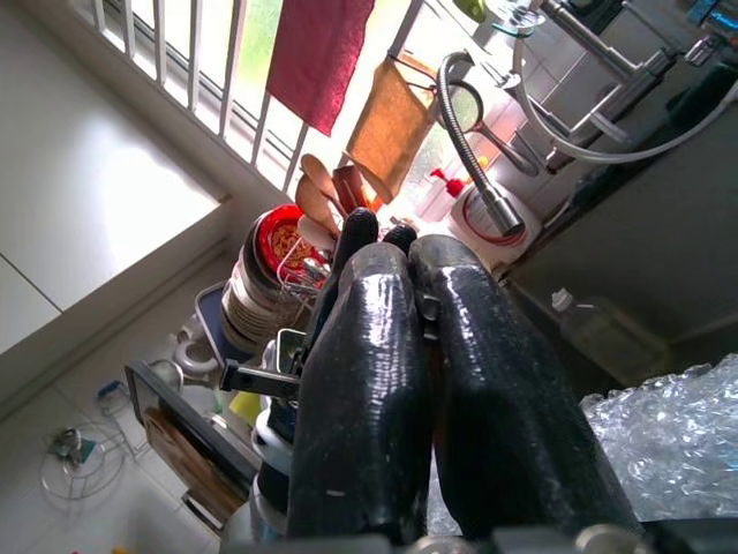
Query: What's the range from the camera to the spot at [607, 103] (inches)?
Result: 19.0 inches
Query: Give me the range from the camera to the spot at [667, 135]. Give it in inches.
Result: 17.9 inches
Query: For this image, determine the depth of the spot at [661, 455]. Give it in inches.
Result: 5.6 inches
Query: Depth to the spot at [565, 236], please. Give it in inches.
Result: 23.3 inches
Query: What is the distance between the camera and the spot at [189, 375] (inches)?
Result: 44.6 inches
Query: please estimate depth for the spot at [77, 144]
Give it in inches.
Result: 41.0 inches
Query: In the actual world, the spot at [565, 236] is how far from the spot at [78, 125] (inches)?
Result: 42.9 inches
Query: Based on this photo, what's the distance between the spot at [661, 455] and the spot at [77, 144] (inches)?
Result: 48.4 inches
